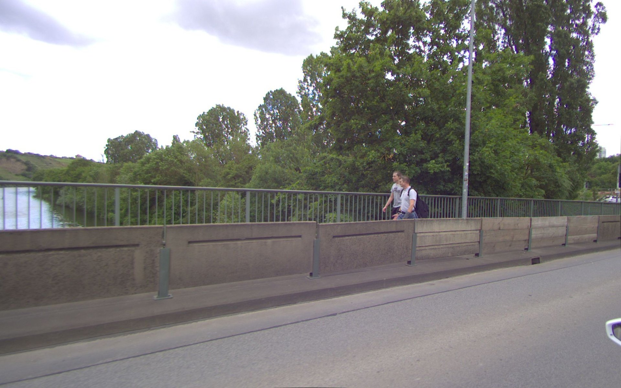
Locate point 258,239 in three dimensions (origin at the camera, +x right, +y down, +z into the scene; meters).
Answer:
(-0.75, 0.57, 4.40)

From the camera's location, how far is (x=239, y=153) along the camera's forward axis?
49.9 meters

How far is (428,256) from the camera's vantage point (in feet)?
21.1

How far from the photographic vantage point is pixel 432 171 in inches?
448

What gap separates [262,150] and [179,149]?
21433mm

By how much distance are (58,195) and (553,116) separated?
27.6m

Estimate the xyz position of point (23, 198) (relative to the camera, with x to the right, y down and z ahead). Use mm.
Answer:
(-4632, 35, 5089)

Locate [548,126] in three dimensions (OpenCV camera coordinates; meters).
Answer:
(16.73, -4.76, 22.61)

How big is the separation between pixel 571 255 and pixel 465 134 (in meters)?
4.45

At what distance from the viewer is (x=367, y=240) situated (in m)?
5.43

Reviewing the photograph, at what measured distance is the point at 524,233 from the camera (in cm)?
812

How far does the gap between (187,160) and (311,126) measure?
51.9 metres

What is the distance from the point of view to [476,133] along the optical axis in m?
10.8

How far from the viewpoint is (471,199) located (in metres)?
11.8

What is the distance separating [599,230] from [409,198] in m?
8.36

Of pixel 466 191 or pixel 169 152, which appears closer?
pixel 466 191

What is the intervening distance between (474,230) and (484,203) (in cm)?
694

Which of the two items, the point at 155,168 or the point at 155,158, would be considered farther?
the point at 155,168

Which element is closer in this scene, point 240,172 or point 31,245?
point 31,245

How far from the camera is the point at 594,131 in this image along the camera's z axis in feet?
76.2

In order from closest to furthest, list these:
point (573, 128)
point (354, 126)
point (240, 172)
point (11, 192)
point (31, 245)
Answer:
1. point (31, 245)
2. point (11, 192)
3. point (354, 126)
4. point (573, 128)
5. point (240, 172)

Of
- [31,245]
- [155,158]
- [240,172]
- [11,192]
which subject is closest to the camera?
[31,245]

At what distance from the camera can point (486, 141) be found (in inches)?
410
